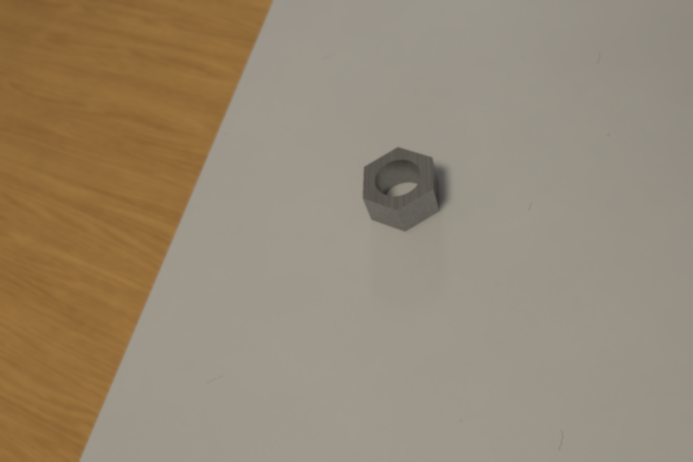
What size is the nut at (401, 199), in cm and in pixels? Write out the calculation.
Physical size ≈ 2.3 cm
Opposite edges: (401, 148), (401, 229)
Apparent size = 229 − 148 = 81 px
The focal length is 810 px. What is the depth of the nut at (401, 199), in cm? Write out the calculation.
Depth = focal length × physical size ÷ apparent size = 810 × 2.3 ÷ 81 = 23.0 cm
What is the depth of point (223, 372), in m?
0.209
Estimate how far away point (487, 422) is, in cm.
18.3
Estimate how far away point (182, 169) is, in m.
0.661
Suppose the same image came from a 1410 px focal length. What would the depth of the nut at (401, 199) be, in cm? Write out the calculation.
Depth = focal length × physical size ÷ apparent size = 1410 × 2.3 ÷ 81 = 40.0 cm
